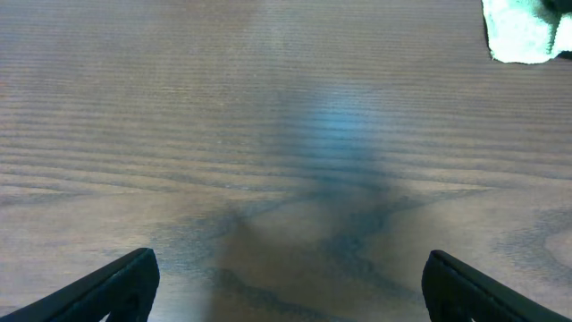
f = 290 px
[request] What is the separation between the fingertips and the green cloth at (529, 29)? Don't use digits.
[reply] twenty-nine centimetres
